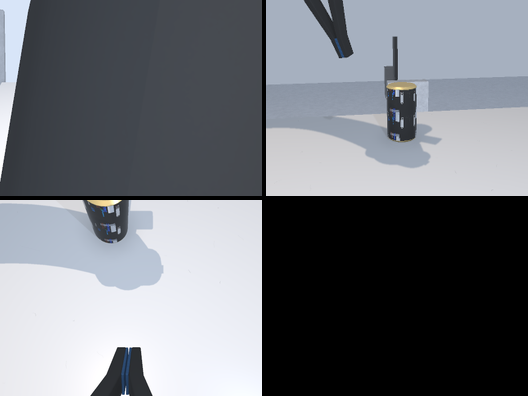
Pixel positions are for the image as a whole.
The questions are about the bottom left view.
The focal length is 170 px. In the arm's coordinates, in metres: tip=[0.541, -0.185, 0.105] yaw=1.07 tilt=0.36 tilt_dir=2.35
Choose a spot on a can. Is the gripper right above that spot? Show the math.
Can: at (108, 216)
Where the gripper would land: (126, 329)
Gap right in the picture ~ -0.028 m
Gap up in the picture ~ 0.164 m
Picture right, in the arm's axes = (cos(yaw), sin(yaw)) = (cos(1.07), sin(1.07)) = (0.480, 0.877)
Picture up, in the arm's axes = (-sin(yaw), cos(yaw)) = (-0.877, 0.480)
Move = gap right * picture right + gap up * picture up = -0.028 * (0.480, 0.877) + 0.164 * (-0.877, 0.480) = (-0.157, 0.054) m
Target = tip + move = (0.541, -0.185) + (-0.157, 0.054) = (0.384, -0.131) m
Length of the move = sqrt((-0.157)**2 + 0.054**2) = 0.166 m
Lined up (within 0.02 m)? 0.166 >= 0.02, so no
